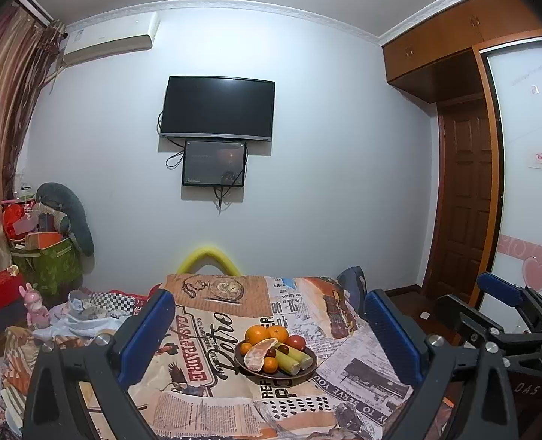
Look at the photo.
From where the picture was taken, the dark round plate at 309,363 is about 43 cm away.
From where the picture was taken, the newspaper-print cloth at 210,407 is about 31 cm away.
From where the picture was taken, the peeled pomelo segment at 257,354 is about 43 cm away.
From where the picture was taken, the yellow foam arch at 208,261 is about 149 cm away.
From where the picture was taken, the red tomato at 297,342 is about 50 cm away.
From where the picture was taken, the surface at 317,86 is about 149 cm away.
